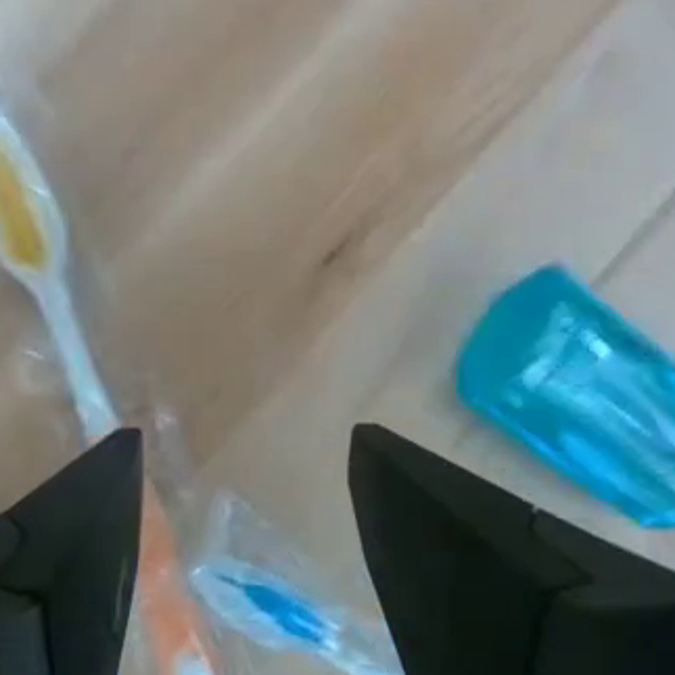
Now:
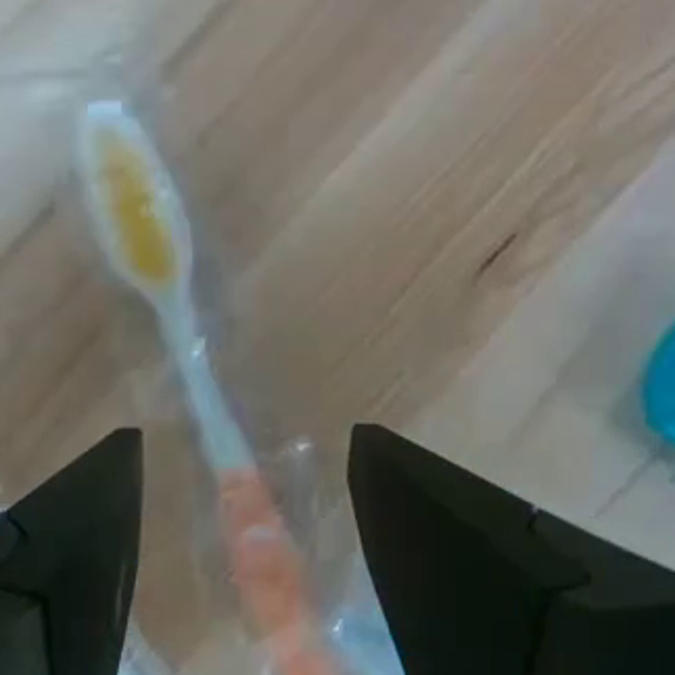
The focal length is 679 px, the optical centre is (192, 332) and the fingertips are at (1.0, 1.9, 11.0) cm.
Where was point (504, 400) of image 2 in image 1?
[347, 377]
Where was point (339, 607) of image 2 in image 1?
[201, 555]
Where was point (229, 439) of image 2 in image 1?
[100, 411]
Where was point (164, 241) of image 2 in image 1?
[39, 233]
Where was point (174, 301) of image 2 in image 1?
[50, 288]
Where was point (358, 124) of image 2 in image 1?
[214, 138]
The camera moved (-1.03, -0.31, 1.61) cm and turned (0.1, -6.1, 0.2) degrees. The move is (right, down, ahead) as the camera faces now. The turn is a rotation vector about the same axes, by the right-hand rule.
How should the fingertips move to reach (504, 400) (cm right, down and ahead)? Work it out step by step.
In image 1: (347, 377)
Lens distortion: small
Without the rotation = (347, 377) rotated by (-0.1, 6.1, -0.2) degrees = (425, 379)
Shift in x = 425 - 504 = -79 px
Pixels from centre = 425 - 192 = 233 px
Depth = (focal length * move right - pixels from centre * move ahead) / shift = (679 * (-1.03) - 233 * 1.61) / (-79) = (-699.37 - 375.13) / (-79) = -1074.5 / (-79) = 13.6 cm
Right of the camera = (x - centre x) * depth / focal length = (504 - 192) * 13.6 / 679 = 6.2 cm
Down from the camera = (y - centre y) * depth / focal length = (400 - 332) * 13.6 / 679 = 1.4 cm
Offset = (right, down, depth) - fingertips = (6.2, 1.4, 13.6) - (1.0, 1.9, 11.0) = (5.2, -0.5, 2.6) cm
Would the fingertips close on that exact spot? no
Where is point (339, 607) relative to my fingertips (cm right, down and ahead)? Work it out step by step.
In image 1: (201, 555)
Lens distortion: small
Without the rotation = (201, 555) rotated by (-0.1, 6.1, -0.2) degrees = (274, 558)
Shift in x = 274 - 339 = -65 px
Pixels from centre = 274 - 192 = 82 px
Depth = (focal length * move right - pixels from centre * move ahead) / shift = (679 * (-1.03) - 82 * 1.61) / (-65) = (-699.37 - 132.02) / (-65) = -831.39 / (-65) = 12.8 cm
Right of the camera = (x - centre x) * depth / focal length = (339 - 192) * 12.8 / 679 = 2.8 cm
Down from the camera = (y - centre y) * depth / focal length = (607 - 332) * 12.8 / 679 = 5.2 cm
Offset = (right, down, depth) - fingertips = (2.8, 5.2, 12.8) - (1.0, 1.9, 11.0) = (1.8, 3.3, 1.8) cm
Would the fingertips close on that exact spot? no
